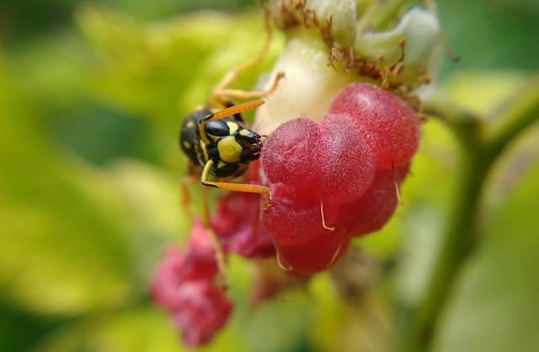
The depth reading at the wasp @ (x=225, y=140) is 2.6 in.
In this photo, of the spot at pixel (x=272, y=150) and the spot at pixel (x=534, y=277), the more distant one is the spot at pixel (x=534, y=277).
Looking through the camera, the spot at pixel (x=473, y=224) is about 3.3 in away.
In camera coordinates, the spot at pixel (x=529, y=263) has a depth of 3.4 in.
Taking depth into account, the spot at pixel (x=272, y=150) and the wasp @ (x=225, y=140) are 0.2 in apart.
